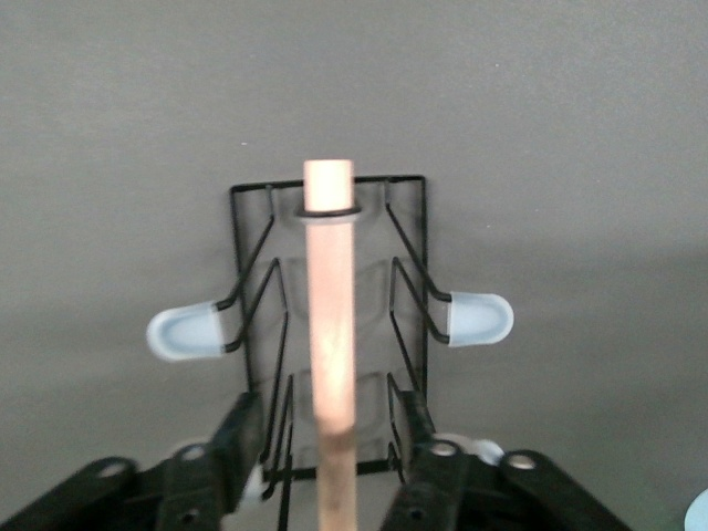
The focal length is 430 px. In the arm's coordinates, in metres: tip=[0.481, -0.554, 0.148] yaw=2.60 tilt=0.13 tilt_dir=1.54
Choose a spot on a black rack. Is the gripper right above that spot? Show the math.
Black rack: pixel (420, 224)
Spot straight below the gripper: (330, 428)
Offset right in the image ≈ 0.068 m
Offset up in the image ≈ 0.064 m
Image right, in the arm's axes = (cos(yaw), sin(yaw)) = (cos(2.60), sin(2.60)) = (-0.857, 0.516)
Image up, in the arm's axes = (-sin(yaw), cos(yaw)) = (-0.516, -0.857)
Move = offset right × image right + offset up × image up = 0.068 × (-0.857, 0.516) + 0.064 × (-0.516, -0.857) = (-0.091, -0.020) m
Goal = tip + move = (0.481, -0.554) + (-0.091, -0.020) = (0.390, -0.574) m
Distance to move = √((-0.091)² + (-0.020)²) = 0.093 m
Lined up (within 0.02 m)? 0.093 ≥ 0.02, so no
